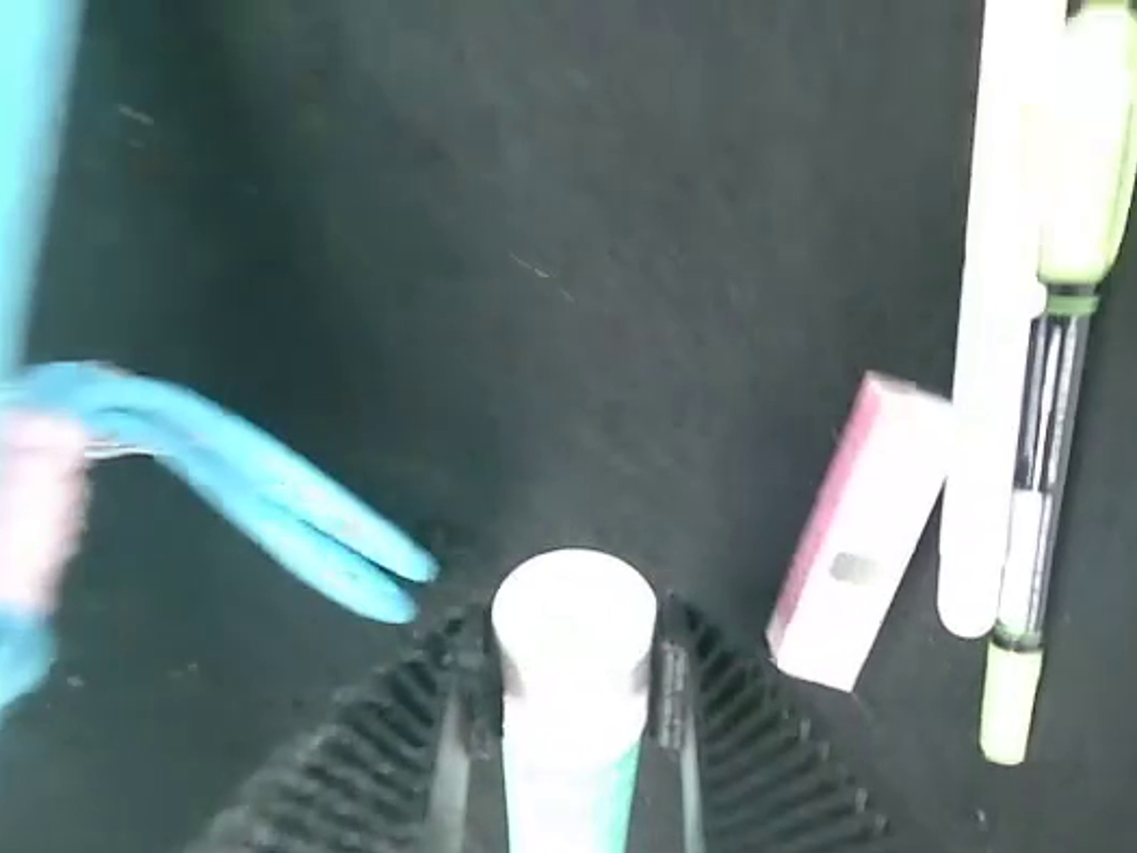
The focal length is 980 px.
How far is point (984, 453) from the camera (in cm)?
18.6
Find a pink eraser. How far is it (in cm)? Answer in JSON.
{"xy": [886, 475], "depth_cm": 18.2}
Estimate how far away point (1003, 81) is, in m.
0.16
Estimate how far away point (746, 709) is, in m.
0.11
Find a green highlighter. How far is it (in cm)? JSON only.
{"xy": [1094, 113], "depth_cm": 16.5}
